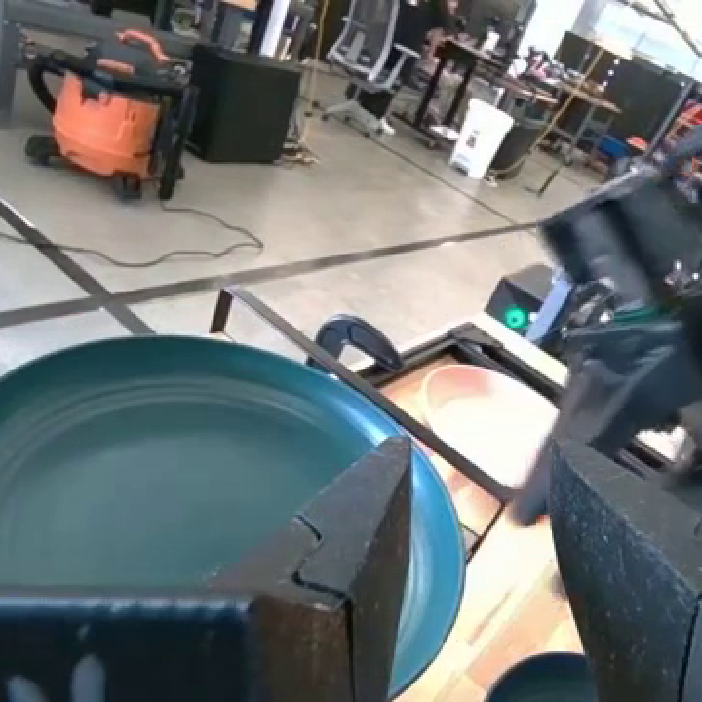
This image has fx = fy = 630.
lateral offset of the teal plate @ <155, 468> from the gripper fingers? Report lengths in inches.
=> Left by 5.1 inches
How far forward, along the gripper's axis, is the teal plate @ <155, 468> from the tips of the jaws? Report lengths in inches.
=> 5.5 inches
